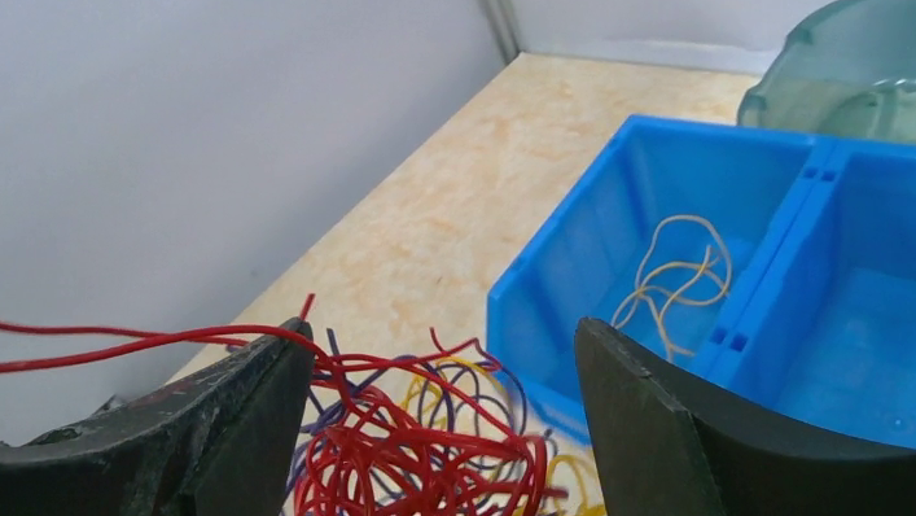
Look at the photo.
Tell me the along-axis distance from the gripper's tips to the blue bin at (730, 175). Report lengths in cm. 23.9 cm
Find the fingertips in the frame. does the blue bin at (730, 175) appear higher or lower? Higher
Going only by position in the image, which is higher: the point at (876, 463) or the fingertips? The fingertips
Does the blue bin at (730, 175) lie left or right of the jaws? Right
